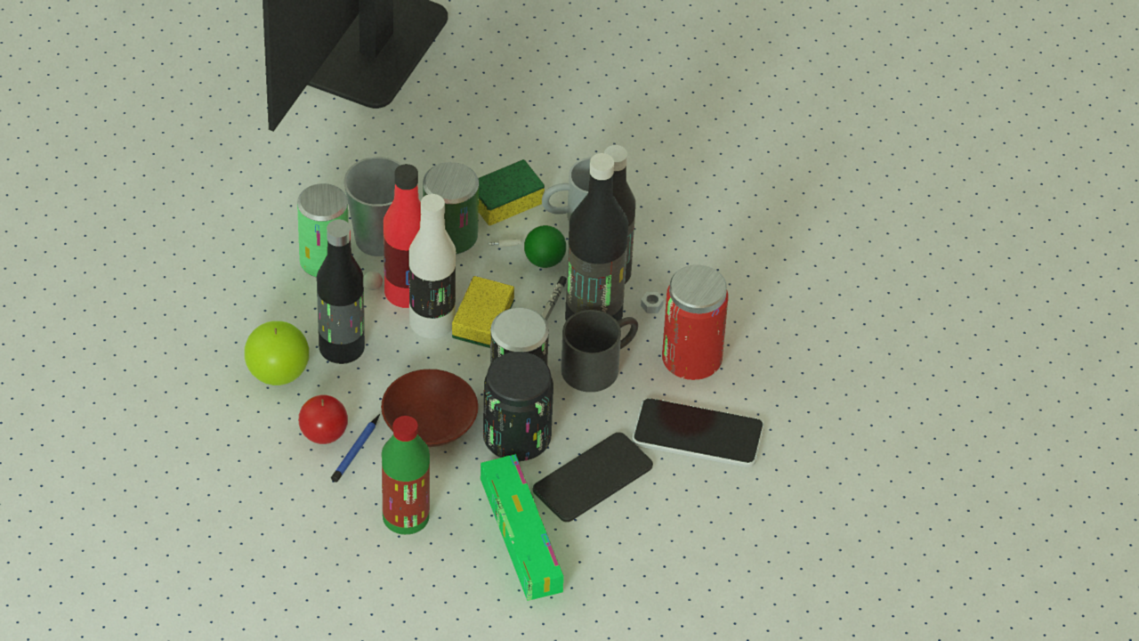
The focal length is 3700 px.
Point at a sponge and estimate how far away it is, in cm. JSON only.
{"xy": [480, 310], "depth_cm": 483.1}
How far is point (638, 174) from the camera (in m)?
5.037
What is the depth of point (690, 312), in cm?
470.2
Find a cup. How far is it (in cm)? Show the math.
Location: (370, 200)
Edges: (357, 246), (375, 157)
Span in pixels = √((375 − 357)² + (246 − 157)²) = 91 px
Real span ≈ 12.1 cm
Depth = focal length × real span ÷ span in pixels = 3700 × 12.1 ÷ 91 = 492.0 cm
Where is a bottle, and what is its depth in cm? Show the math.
Location: (405, 479)
Edges: (382, 475), (429, 475)
Span in pixels = 429 − 382 = 47 px
Real span ≈ 5.8 cm
Depth = focal length × real span ÷ span in pixels = 3700 × 5.8 ÷ 47 = 456.6 cm
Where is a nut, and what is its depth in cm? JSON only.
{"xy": [651, 306], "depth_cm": 486.7}
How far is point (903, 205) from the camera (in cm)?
501.5
